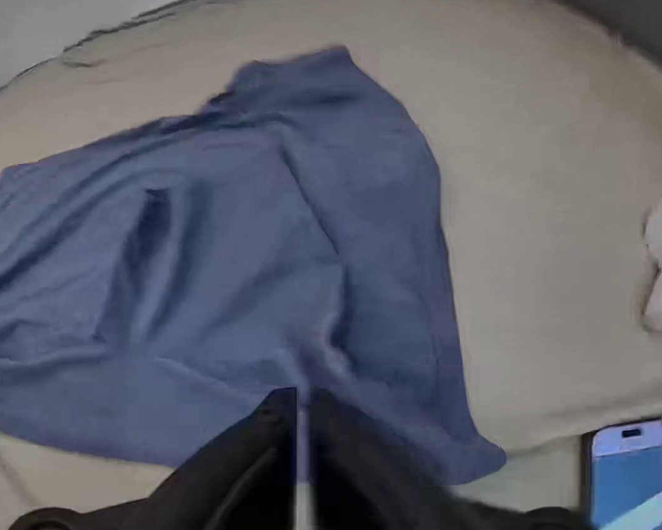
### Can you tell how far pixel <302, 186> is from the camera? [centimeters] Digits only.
31.8

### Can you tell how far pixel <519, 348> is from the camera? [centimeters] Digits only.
21.6

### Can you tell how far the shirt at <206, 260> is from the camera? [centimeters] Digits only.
28.7

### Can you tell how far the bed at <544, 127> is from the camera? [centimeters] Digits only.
32.9

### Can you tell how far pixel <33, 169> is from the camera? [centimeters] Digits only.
45.1

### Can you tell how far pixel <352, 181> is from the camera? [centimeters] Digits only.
31.2

